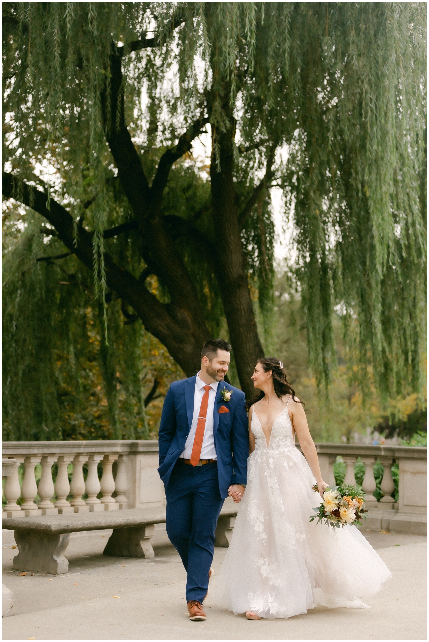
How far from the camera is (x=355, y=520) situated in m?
4.87

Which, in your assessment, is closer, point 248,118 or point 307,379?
point 248,118

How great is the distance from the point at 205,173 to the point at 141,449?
4952mm

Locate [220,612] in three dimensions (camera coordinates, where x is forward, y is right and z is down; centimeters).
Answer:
(485, 4, 197)

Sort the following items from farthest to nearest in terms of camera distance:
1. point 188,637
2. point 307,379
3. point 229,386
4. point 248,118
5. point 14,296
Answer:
1. point 307,379
2. point 14,296
3. point 248,118
4. point 229,386
5. point 188,637

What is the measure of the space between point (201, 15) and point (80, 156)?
6.48 feet

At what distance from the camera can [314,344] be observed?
993 centimetres

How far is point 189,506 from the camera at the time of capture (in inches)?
192

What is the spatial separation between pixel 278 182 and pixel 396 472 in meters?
4.54

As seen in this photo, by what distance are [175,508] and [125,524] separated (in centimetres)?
191

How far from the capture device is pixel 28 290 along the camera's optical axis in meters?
11.0

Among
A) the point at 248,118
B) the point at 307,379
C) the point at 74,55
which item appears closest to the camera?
the point at 74,55

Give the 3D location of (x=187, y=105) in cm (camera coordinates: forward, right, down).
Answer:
(843, -31, -254)

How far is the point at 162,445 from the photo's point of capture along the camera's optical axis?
4906mm

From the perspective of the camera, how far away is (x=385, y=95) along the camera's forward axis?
8164 millimetres

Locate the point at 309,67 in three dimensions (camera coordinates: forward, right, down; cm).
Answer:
(853, 113, -302)

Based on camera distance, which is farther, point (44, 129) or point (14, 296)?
point (14, 296)

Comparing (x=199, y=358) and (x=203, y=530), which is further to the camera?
(x=199, y=358)

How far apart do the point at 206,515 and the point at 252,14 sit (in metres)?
5.26

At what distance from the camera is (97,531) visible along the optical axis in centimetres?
884

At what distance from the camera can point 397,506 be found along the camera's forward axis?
9.27 m

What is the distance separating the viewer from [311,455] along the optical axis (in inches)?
199

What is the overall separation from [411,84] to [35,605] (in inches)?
271
